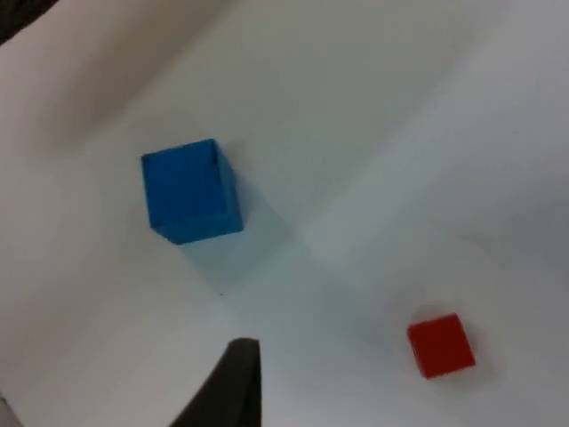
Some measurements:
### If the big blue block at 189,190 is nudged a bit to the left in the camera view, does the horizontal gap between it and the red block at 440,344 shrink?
No.

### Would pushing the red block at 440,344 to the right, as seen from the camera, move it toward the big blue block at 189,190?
No.

